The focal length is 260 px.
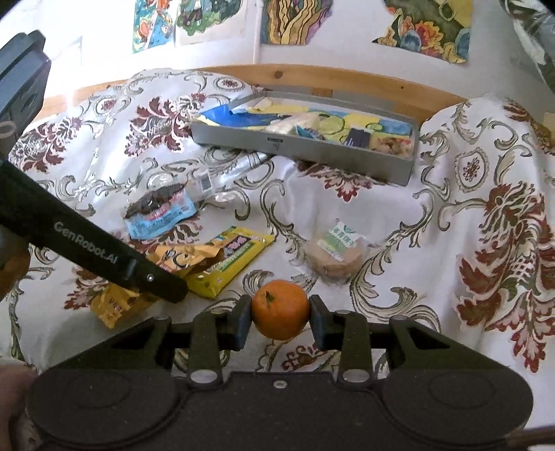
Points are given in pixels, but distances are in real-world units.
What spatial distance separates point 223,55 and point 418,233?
0.700 meters

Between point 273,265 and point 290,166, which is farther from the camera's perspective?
point 290,166

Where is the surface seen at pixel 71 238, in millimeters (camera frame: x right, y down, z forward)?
(-77, 0, 73)

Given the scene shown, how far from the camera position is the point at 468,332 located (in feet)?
0.462

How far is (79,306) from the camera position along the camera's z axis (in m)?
0.165

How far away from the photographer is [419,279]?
204 mm

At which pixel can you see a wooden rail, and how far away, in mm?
(312, 78), 503 mm

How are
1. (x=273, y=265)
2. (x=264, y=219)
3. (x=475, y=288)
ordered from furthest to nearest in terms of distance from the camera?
(x=264, y=219) > (x=273, y=265) > (x=475, y=288)

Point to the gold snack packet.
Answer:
(173,263)

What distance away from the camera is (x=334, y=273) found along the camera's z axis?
221 millimetres

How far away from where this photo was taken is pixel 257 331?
0.177m

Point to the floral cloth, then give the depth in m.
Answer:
(468,243), 0.198 m

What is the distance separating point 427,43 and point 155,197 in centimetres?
65.0

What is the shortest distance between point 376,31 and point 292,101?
0.938 feet

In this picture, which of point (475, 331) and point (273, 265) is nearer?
point (475, 331)

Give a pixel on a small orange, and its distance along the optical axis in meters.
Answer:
(280,309), 0.121 meters

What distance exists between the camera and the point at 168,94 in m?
0.438

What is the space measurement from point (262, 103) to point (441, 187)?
43.5 cm

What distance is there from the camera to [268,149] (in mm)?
352

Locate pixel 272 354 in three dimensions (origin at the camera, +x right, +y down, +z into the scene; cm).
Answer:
(-0.6, 7.7, 16.3)

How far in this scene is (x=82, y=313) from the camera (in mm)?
159
